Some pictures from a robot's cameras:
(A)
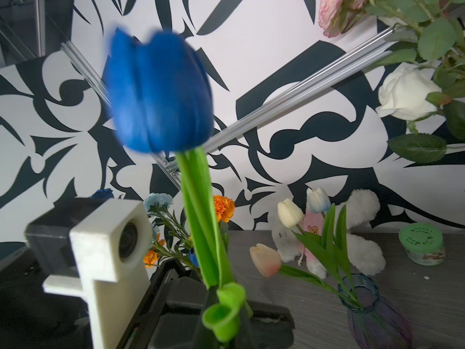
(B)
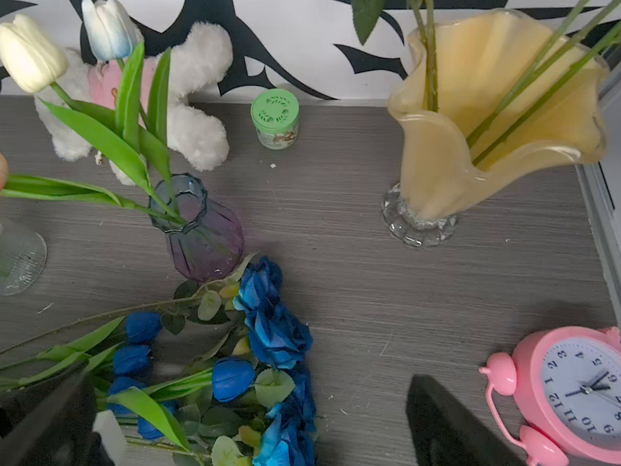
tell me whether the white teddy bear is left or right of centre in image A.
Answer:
right
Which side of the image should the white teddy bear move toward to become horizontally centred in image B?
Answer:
right
